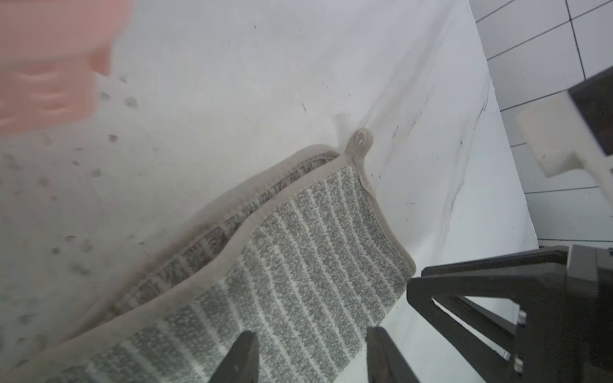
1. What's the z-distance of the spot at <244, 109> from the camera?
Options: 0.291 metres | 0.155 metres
0.155 metres
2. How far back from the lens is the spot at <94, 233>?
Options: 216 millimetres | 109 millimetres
109 millimetres
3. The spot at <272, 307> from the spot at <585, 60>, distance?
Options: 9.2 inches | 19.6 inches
19.6 inches
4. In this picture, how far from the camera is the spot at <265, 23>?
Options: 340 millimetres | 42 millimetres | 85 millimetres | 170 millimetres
170 millimetres
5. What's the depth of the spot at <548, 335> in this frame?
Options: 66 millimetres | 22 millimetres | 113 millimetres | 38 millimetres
113 millimetres
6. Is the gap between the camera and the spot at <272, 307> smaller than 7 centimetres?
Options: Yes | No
No
